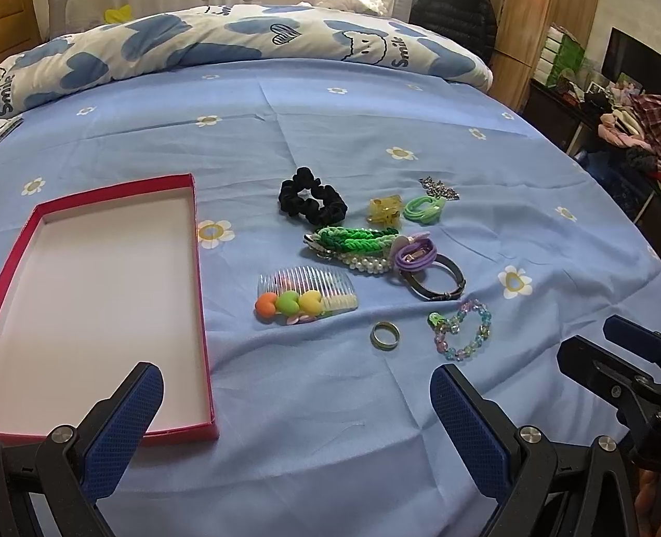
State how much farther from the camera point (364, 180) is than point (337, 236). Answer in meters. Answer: 0.118
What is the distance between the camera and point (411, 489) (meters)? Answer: 0.162
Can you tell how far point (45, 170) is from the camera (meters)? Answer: 0.345
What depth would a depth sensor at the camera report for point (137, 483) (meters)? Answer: 0.132
